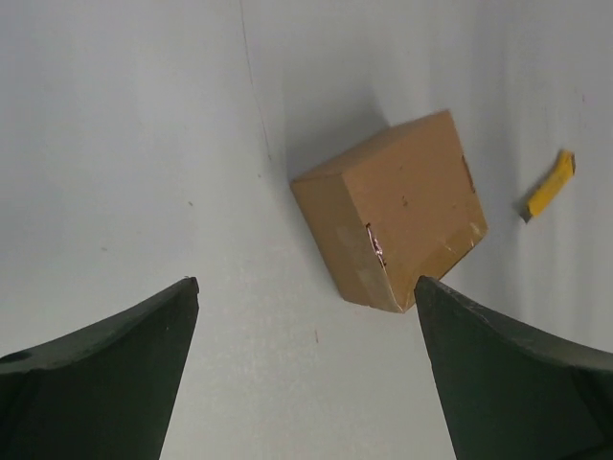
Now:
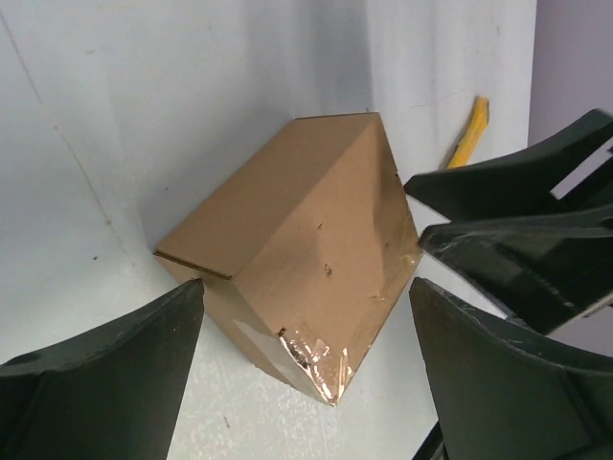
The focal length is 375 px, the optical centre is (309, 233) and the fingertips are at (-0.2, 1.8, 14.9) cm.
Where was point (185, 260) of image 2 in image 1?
[309, 178]
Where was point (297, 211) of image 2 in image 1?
[386, 150]
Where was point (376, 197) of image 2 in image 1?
[444, 167]
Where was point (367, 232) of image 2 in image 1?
[437, 189]
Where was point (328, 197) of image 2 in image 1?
[406, 151]
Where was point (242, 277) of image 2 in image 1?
[347, 173]
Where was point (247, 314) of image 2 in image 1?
[346, 209]
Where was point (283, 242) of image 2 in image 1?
[374, 164]
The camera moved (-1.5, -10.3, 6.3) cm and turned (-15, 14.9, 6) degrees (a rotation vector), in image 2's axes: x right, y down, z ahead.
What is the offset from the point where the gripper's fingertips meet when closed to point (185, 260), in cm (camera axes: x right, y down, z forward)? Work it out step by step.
In image 1: (309, 178)
Lens distortion: small
Corrected for the turn = (309, 178) rotated by (15, -14.9, -6) degrees = (193, 72)
Parallax in y = 72 - 260 = -188 px
Pixels from centre = 72 - 233 = -161 px
Depth = (focal length · move down - pixels from centre · move ahead) / parallax = (375 · (-10.3) - (-161) · 6.3) / (-188) = (-3862.5 - (-1014.3)) / (-188) = -2848.2 / (-188) = 15.1 cm
Right of the camera = (x - centre x) · depth / focal length = (185 - 309) · 15.1 / 375 = -5.0 cm
Down from the camera = (y - centre y) · depth / focal length = (260 - 233) · 15.1 / 375 = 1.1 cm
Offset = (right, down, depth) - fingertips = (-5.0, 1.1, 15.1) - (-0.2, 1.8, 14.9) = (-4.8, -0.7, 0.2) cm
Between the fingers? maybe
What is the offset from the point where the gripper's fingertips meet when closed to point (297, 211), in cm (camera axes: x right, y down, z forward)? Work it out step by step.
In image 1: (386, 150)
Lens distortion: small
Corrected for the turn = (386, 150) rotated by (15, -14.9, -6) degrees = (274, 37)
Parallax in y = 37 - 211 = -174 px
Pixels from centre = 37 - 233 = -196 px
Depth = (focal length · move down - pixels from centre · move ahead) / parallax = (375 · (-10.3) - (-196) · 6.3) / (-174) = (-3862.5 - (-1234.8)) / (-174) = -2627.7 / (-174) = 15.1 cm
Right of the camera = (x - centre x) · depth / focal length = (297 - 309) · 15.1 / 375 = -0.5 cm
Down from the camera = (y - centre y) · depth / focal length = (211 - 233) · 15.1 / 375 = -0.9 cm
Offset = (right, down, depth) - fingertips = (-0.5, -0.9, 15.1) - (-0.2, 1.8, 14.9) = (-0.3, -2.7, 0.2) cm
Between the fingers? no
